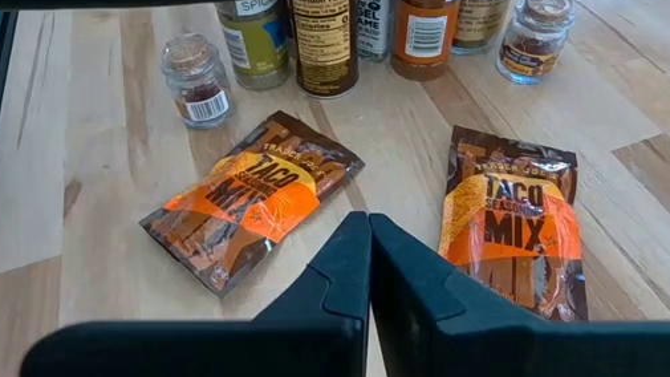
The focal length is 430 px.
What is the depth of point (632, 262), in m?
0.236
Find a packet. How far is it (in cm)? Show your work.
Location: (250, 203)
Edges: (179, 261), (319, 133)
Size in pixels = √((319 − 179)² + (261 − 133)²) = 190 px
True size ≈ 12.3 cm
Depth = focal length × true size / size in pixels = 430 × 12.3 / 190 = 27.8 cm
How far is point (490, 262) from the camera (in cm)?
22.2
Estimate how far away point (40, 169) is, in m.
0.300
